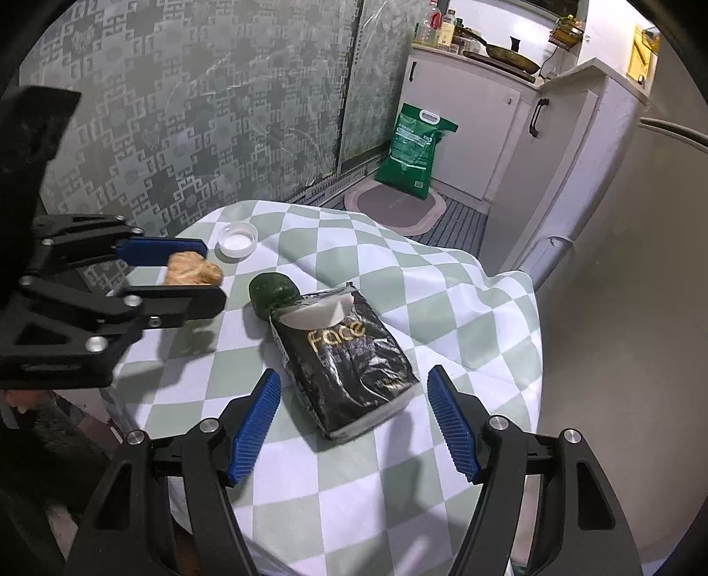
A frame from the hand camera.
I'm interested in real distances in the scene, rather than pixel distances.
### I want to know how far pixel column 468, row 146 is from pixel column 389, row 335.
They're about 126.8 centimeters apart.

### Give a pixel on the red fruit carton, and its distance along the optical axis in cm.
I don't see any red fruit carton in this image.

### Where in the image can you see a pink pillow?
This photo doesn't show any pink pillow.

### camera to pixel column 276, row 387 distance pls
The camera is 10.9 centimeters from pixel column 276, row 387.

